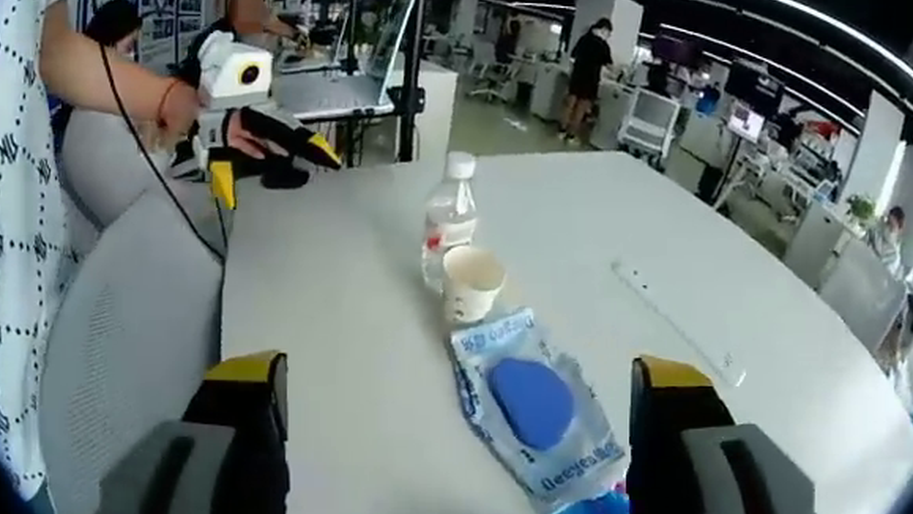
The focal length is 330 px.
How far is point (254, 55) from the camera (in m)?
0.266
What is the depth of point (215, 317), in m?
0.332
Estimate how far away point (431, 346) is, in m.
0.352
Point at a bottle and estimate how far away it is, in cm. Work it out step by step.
Location: (451, 218)
Opposite edges: (427, 219), (475, 224)
Apparent size = sqrt((475 - 427)^2 + (224 - 219)^2) = 48 px
Physical size: about 5.5 cm
Distance from the camera = focal length * physical size / apparent size = 330 * 5.5 / 48 = 37.8 cm
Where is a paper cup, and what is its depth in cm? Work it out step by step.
Location: (473, 271)
Opposite edges: (474, 248), (474, 320)
Apparent size = 320 - 248 = 72 px
Physical size: about 8.2 cm
Distance from the camera = focal length * physical size / apparent size = 330 * 8.2 / 72 = 37.6 cm
